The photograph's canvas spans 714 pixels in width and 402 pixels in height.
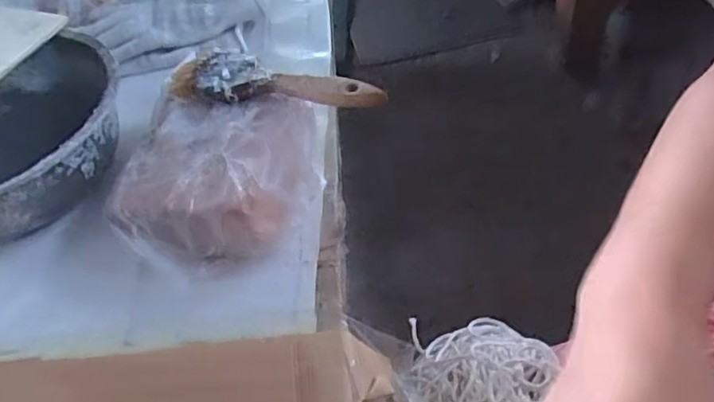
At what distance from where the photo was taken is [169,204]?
402 mm

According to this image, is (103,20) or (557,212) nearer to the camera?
(103,20)

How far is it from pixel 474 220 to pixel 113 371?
1273mm

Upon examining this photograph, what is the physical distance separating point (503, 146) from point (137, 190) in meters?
1.238

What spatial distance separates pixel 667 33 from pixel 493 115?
0.426 meters

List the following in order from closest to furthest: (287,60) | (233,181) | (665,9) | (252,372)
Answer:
(252,372), (233,181), (287,60), (665,9)

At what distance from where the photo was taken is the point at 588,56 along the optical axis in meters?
1.423

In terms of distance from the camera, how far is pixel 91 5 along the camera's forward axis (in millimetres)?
663

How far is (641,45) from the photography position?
54.85 inches

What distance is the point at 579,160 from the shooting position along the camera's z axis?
1.541 metres

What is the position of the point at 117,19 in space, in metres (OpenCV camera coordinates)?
(-0.250, -0.190, 0.629)

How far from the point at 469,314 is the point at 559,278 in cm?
25.8

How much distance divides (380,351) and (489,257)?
3.899 ft

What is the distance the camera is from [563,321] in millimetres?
1481

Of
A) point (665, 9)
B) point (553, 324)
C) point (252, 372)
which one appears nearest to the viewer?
point (252, 372)

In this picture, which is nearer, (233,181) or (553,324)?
(233,181)

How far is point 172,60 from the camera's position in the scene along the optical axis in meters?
0.605

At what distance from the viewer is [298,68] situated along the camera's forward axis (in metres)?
0.608

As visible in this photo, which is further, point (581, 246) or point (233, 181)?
point (581, 246)

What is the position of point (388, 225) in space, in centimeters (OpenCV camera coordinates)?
(7.8, 6.2, 151.4)

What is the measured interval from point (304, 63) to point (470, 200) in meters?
1.018

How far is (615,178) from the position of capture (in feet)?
5.085

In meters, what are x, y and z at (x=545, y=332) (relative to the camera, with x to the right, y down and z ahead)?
(0.465, 0.323, 1.480)
